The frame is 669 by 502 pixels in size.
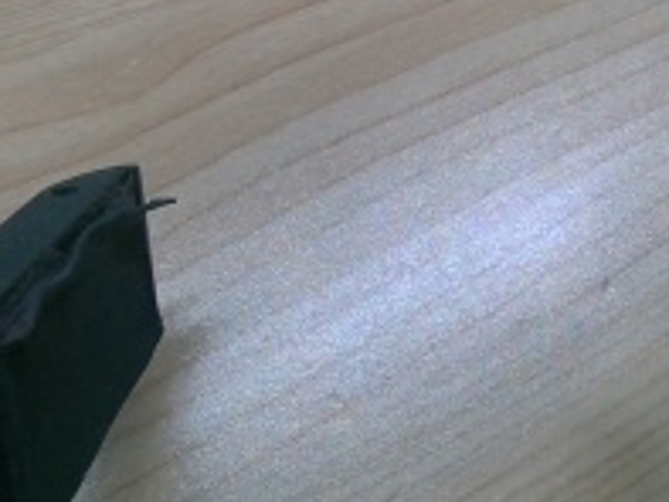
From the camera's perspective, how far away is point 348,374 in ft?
0.376

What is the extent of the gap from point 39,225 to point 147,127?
54mm

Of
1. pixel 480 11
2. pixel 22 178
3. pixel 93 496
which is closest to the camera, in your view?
pixel 93 496

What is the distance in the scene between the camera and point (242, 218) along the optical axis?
125mm

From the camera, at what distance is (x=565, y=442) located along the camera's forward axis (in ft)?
0.366

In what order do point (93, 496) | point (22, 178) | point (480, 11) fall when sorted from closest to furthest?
point (93, 496) < point (22, 178) < point (480, 11)

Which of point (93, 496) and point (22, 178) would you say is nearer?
point (93, 496)

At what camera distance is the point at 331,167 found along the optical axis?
131 millimetres

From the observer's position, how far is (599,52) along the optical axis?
0.482ft

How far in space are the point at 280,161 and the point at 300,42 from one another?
0.028 meters

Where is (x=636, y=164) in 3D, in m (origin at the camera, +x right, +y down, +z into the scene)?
(0.057, -0.016, 0.135)

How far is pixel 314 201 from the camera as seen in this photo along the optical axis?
12.8 centimetres

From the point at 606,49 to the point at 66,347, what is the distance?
0.121 meters

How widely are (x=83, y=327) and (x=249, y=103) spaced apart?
66 mm

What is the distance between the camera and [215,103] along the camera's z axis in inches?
5.33

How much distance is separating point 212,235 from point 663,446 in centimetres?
7.9

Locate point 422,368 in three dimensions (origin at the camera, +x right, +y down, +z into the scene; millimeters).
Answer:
(14, 18, 116)

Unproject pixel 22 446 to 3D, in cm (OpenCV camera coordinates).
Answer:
(-2.8, 1.8, 7.1)

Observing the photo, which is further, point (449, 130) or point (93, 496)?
point (449, 130)

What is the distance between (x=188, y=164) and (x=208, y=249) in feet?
0.055

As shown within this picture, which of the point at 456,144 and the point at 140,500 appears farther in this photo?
the point at 456,144

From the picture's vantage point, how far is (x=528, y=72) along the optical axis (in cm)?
14.3

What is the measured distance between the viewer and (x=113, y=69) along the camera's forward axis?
137mm
